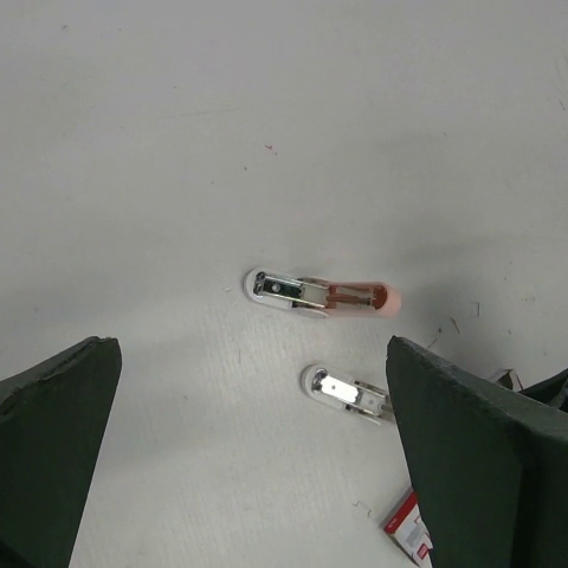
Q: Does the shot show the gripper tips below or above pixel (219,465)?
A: above
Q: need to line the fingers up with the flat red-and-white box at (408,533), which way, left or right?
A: right
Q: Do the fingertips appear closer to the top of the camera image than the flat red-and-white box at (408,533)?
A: yes
